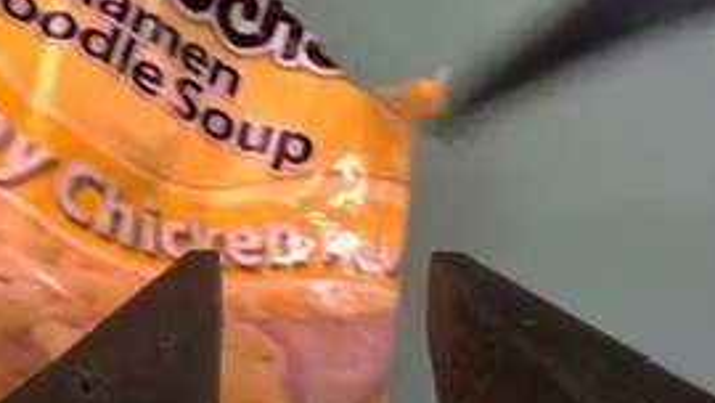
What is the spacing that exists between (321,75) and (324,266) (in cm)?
3.5

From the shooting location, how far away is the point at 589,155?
26.8 cm

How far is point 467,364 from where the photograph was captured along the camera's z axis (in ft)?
0.30

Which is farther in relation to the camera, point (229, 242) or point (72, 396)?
point (229, 242)

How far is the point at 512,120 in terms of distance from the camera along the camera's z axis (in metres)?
0.25

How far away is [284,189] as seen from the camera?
143 mm

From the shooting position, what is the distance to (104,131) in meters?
0.13

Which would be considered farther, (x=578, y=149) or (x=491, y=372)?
(x=578, y=149)

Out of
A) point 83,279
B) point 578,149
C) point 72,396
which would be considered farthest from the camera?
point 578,149

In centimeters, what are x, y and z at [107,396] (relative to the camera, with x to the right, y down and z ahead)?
(-2.0, 1.5, 6.7)

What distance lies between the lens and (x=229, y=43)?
0.15 metres

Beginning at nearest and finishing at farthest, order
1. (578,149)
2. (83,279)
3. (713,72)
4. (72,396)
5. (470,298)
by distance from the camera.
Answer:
(72,396), (470,298), (83,279), (578,149), (713,72)

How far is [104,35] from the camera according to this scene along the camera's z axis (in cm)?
13.3

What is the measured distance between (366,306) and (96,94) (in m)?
0.06

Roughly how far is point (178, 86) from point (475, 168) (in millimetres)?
112

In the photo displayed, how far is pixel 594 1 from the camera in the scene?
0.474 feet

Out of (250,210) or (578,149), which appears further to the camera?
(578,149)

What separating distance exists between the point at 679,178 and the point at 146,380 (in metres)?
0.26

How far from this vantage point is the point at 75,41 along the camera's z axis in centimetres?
12.9

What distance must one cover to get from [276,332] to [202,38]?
0.05 metres

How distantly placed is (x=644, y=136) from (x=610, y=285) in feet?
0.21

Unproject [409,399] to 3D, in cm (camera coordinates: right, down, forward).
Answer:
(1.0, 4.2, 19.1)

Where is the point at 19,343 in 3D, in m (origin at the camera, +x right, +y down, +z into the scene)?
(-0.046, 0.019, 0.113)
